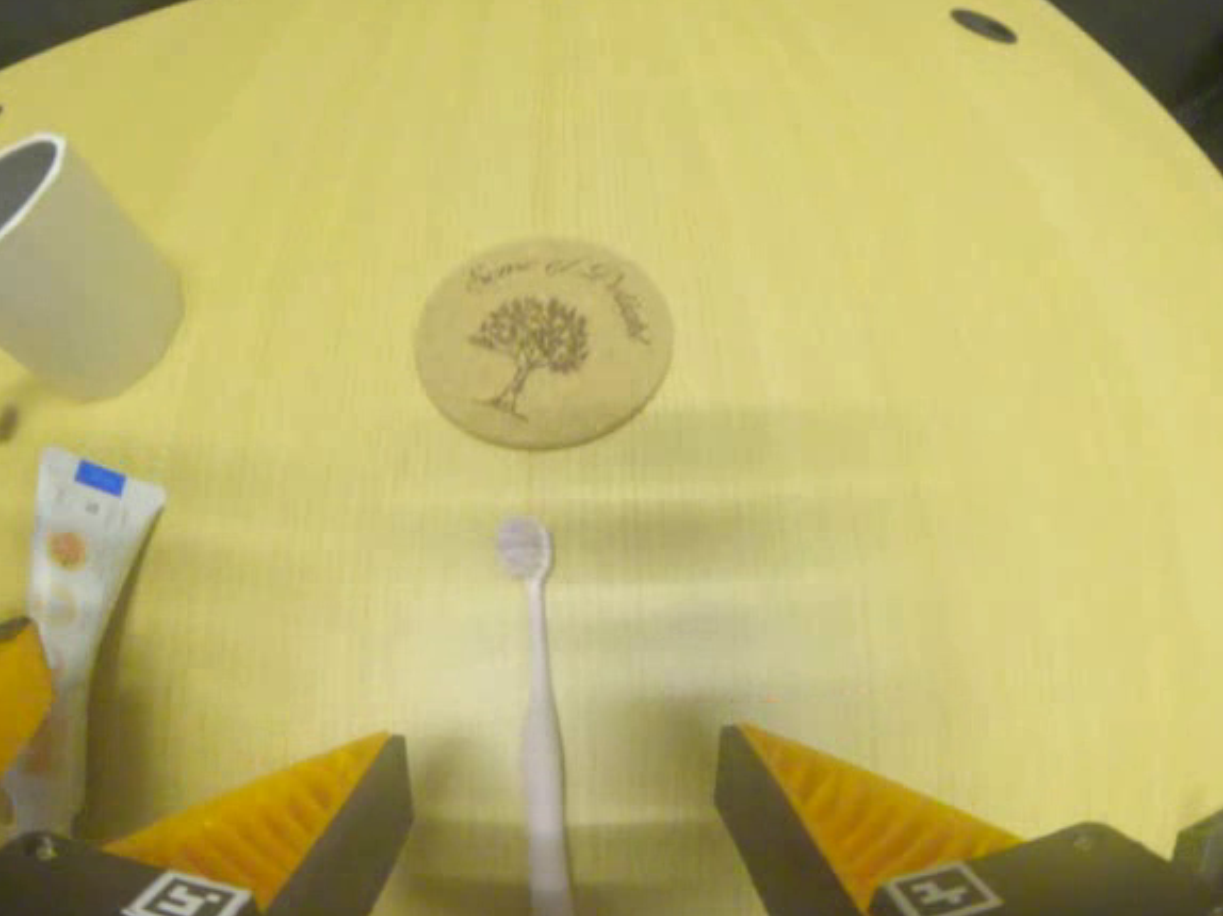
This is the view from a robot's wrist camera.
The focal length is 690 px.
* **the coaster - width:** 0.099 metres
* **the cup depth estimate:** 0.180 metres
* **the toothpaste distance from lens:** 0.210 metres
